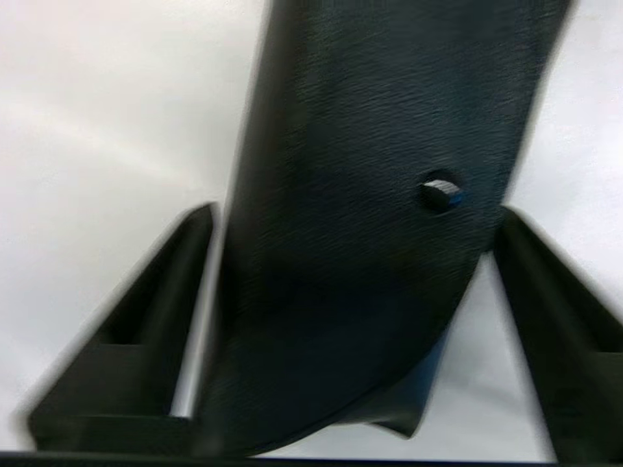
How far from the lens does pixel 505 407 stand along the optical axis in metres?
0.151

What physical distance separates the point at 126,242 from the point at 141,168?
3.0cm

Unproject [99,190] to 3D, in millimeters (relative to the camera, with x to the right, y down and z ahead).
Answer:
(-81, -16, 159)

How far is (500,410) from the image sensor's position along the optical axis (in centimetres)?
15.1

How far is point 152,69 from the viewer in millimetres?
148

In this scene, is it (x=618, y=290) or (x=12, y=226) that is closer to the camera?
(x=618, y=290)

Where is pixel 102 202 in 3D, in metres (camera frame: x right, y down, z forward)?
(-0.080, -0.012, 0.160)

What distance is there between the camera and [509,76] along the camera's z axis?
9.2 centimetres

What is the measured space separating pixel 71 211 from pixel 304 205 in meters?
0.115

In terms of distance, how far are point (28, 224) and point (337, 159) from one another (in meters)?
0.141

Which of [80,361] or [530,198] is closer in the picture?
[80,361]

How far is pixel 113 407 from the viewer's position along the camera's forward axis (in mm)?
67

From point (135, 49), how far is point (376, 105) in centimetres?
10.3

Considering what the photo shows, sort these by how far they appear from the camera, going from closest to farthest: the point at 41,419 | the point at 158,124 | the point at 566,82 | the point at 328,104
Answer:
the point at 41,419 < the point at 328,104 < the point at 566,82 < the point at 158,124

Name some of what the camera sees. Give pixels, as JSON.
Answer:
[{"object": "glasses case", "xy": [359, 214]}]

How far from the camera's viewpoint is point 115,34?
0.486ft

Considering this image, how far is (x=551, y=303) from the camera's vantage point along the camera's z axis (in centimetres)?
9.3

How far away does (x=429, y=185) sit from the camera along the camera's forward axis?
0.313ft
